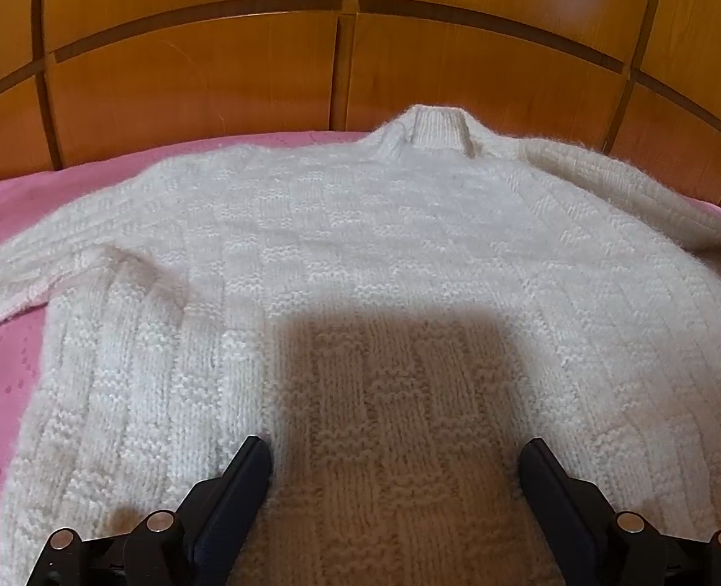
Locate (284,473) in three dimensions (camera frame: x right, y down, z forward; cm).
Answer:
(-2.3, 5.2, 10.2)

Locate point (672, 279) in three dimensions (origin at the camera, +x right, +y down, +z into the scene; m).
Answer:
(0.171, -0.014, 0.160)

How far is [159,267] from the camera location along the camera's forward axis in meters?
0.165

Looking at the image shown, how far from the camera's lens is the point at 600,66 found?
372 mm

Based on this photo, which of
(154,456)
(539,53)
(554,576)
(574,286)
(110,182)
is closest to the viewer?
(554,576)

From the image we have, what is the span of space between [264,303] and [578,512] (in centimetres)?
12.7

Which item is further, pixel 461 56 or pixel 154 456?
pixel 461 56

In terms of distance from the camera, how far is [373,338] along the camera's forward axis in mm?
137

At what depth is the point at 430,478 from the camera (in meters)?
0.101

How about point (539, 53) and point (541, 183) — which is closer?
point (541, 183)

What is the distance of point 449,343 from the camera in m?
0.136

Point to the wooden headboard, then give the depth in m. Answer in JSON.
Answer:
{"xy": [197, 69], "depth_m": 0.357}

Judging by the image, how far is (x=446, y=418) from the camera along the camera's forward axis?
0.380ft

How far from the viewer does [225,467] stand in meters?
0.101

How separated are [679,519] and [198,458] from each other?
160 millimetres

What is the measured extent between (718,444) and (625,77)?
516mm

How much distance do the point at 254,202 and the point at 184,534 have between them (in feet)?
0.601

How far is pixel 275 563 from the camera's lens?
0.268 ft
